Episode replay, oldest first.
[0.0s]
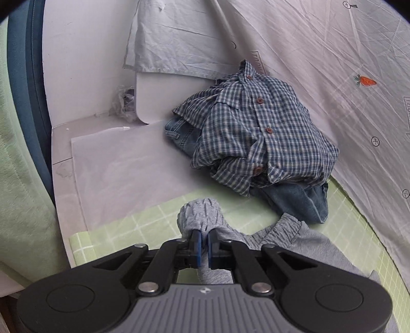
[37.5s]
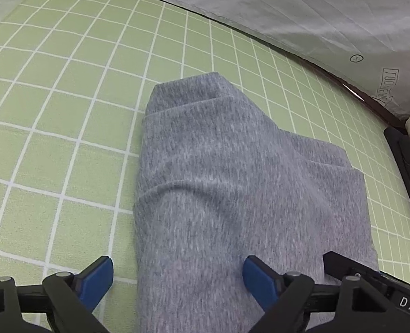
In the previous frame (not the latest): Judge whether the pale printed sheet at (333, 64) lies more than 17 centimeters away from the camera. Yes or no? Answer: yes
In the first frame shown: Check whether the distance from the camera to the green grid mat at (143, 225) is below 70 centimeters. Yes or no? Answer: yes
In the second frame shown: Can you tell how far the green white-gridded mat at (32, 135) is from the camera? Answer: approximately 17.4 centimeters
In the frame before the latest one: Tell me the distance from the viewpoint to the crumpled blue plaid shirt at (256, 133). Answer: approximately 30.6 centimeters
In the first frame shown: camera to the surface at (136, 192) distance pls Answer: approximately 31.3 centimeters
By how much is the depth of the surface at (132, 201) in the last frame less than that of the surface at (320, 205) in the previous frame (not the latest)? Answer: 18.4 centimeters
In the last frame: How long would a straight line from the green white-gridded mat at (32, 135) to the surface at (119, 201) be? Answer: approximately 8.5 centimeters
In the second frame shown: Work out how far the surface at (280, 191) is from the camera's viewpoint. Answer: approximately 17.8 centimeters
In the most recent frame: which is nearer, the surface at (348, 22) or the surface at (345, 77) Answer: the surface at (348, 22)
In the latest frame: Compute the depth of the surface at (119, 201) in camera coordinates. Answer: approximately 17.9 centimeters
